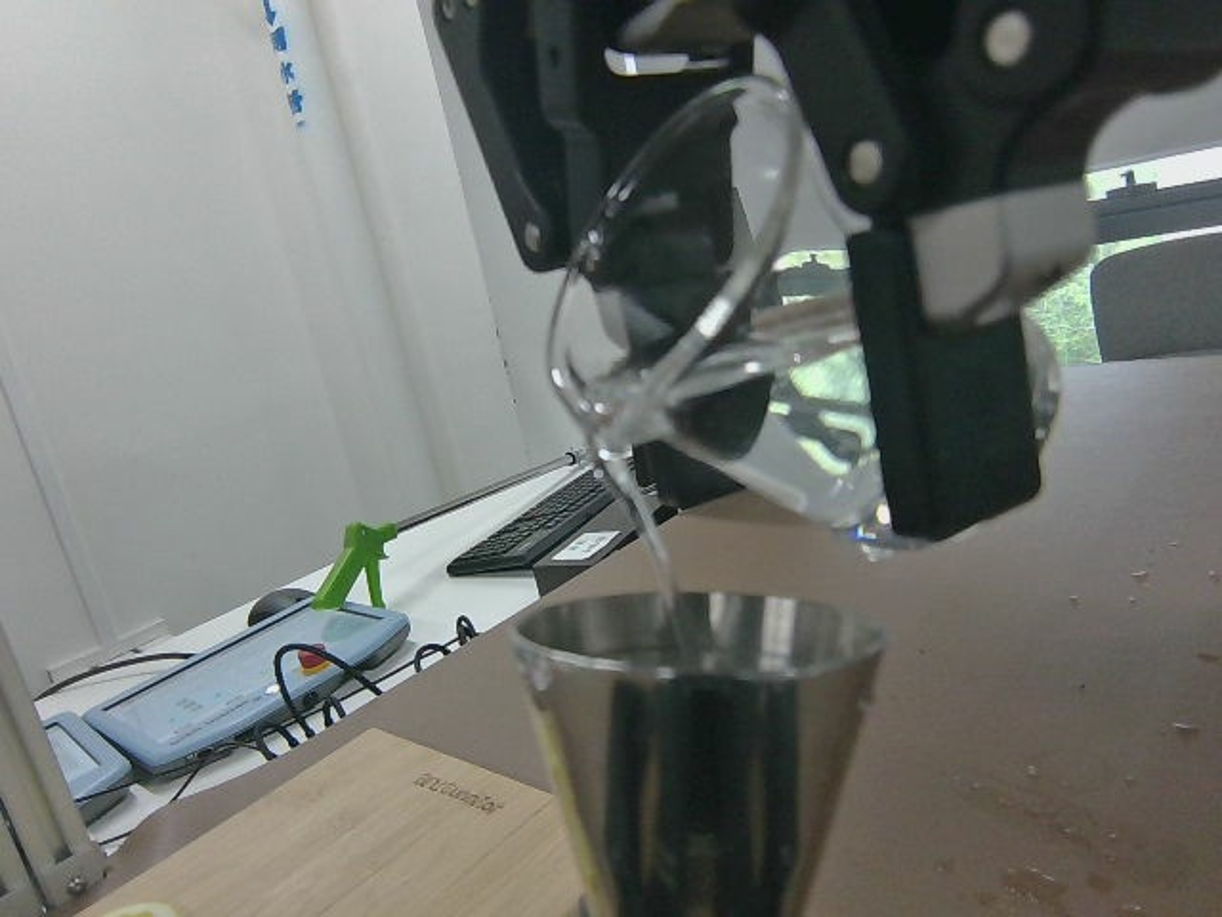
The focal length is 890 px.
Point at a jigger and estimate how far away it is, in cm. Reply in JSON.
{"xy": [697, 726], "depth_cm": 12.6}
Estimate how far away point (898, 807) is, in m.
0.427
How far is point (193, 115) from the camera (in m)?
2.499
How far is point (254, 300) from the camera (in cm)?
263.6
